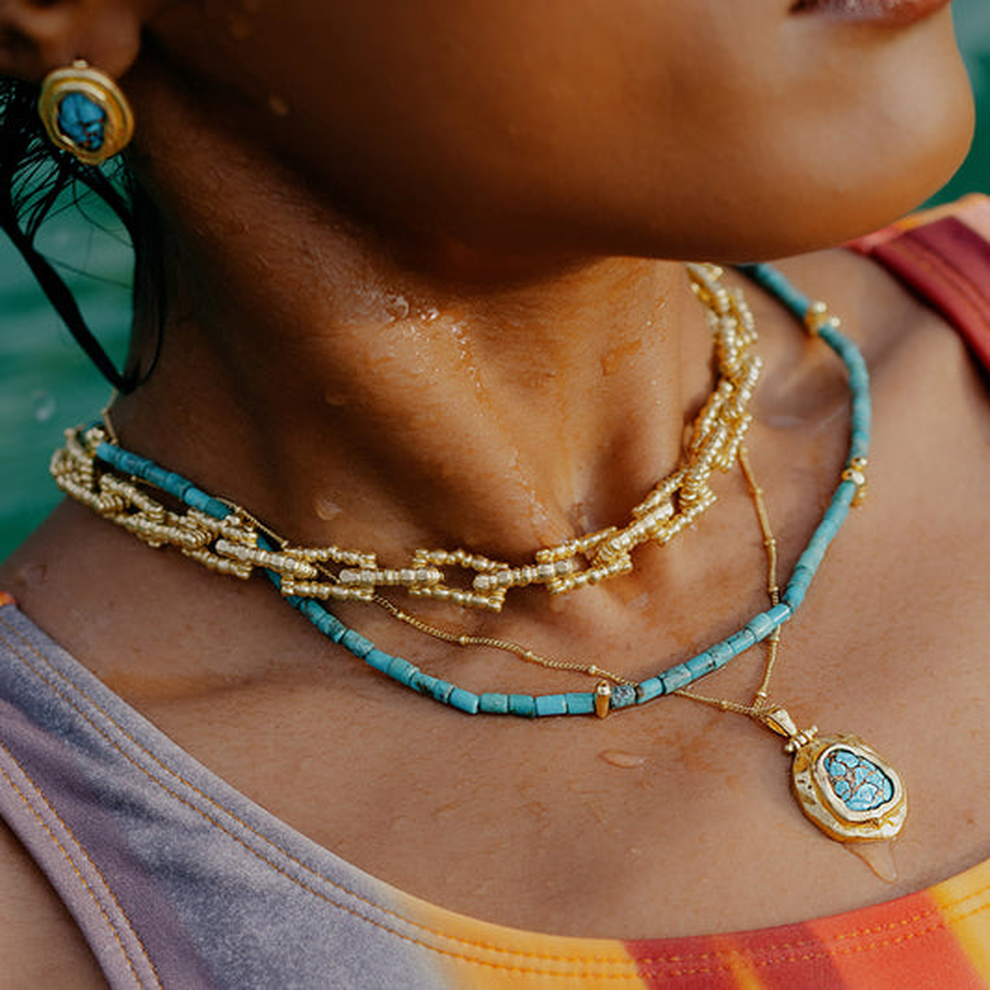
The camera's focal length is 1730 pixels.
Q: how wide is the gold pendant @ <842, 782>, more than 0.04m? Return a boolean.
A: false
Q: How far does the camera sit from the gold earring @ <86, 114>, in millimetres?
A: About 354mm.
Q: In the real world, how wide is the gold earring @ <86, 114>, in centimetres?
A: 2.1cm or so.
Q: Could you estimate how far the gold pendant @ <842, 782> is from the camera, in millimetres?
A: 372mm or so.
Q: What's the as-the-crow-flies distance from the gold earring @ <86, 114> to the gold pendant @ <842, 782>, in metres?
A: approx 0.212m
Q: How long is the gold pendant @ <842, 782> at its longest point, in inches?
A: 1.5in end to end.
